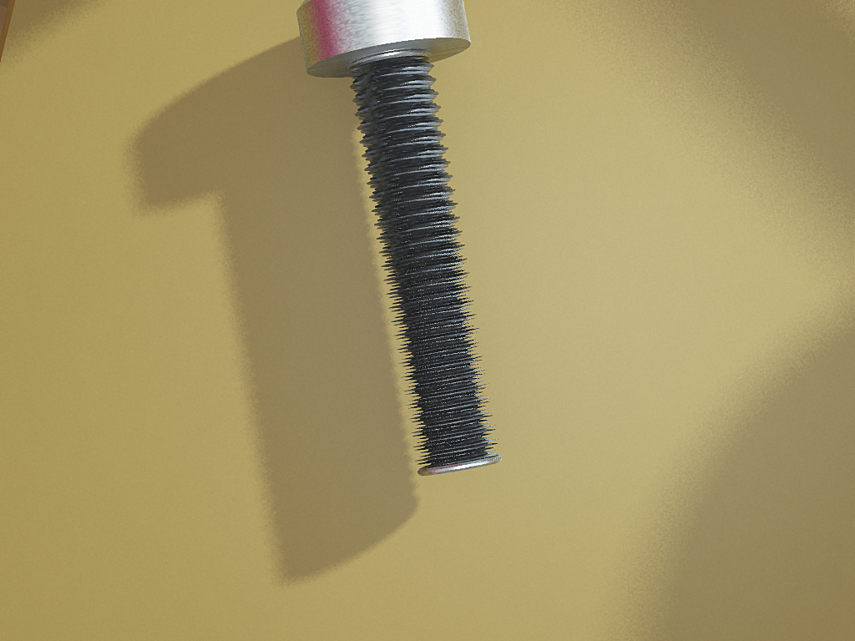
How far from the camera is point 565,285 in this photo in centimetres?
45.3

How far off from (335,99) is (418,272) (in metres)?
0.055

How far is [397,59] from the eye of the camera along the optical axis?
0.428 m

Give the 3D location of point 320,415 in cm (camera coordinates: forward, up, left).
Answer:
(45.2, -2.2, 2.5)

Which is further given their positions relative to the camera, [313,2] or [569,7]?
[569,7]

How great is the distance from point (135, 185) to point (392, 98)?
0.070 meters

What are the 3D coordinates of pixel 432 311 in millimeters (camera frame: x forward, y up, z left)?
(427, 2, -1)

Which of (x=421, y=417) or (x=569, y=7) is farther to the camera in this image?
(x=569, y=7)

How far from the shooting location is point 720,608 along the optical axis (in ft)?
1.477

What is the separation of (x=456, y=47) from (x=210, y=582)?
0.138 metres

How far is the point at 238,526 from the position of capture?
451mm

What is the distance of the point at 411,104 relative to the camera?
0.429m

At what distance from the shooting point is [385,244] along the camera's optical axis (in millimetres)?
435

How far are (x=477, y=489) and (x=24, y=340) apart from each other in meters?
0.113

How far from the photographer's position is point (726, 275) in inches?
17.83

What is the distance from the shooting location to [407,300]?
1.405ft

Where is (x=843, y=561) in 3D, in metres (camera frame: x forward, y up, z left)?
(0.451, -0.057, -0.098)

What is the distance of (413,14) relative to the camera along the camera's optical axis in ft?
1.373

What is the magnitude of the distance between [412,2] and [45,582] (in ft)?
0.527

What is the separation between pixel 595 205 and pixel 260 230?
0.080 meters
